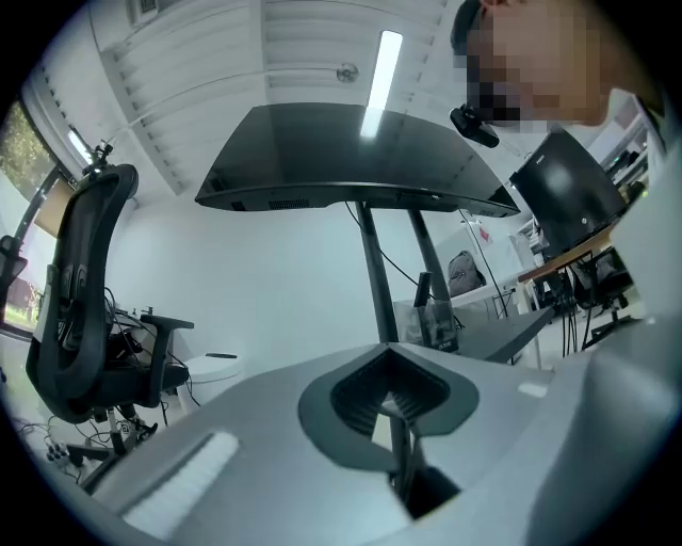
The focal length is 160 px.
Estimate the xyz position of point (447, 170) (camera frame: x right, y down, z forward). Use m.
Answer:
(0.423, -0.405, 0.516)

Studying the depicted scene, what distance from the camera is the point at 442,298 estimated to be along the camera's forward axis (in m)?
0.488

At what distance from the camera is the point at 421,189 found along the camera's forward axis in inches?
17.21

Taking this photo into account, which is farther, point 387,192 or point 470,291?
point 470,291

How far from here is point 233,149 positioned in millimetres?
433

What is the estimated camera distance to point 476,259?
3.373 feet

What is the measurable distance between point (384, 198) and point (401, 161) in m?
0.181

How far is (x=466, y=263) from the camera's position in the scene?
1.039m

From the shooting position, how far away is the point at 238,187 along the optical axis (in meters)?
0.368

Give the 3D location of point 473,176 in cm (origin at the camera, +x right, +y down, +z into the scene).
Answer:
(59.8, -42.8, 54.5)

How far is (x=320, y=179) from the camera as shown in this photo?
0.403 metres

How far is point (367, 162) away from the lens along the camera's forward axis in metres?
0.453

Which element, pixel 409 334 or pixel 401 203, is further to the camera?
pixel 401 203

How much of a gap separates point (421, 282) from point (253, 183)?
47.8 centimetres

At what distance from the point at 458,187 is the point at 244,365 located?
1.815 metres

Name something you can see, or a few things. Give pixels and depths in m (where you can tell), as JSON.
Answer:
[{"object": "black office chair", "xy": [80, 310]}, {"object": "dark flat panel", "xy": [342, 160], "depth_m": 0.443}]

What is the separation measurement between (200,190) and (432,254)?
0.790 metres

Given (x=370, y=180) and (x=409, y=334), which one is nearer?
(x=409, y=334)
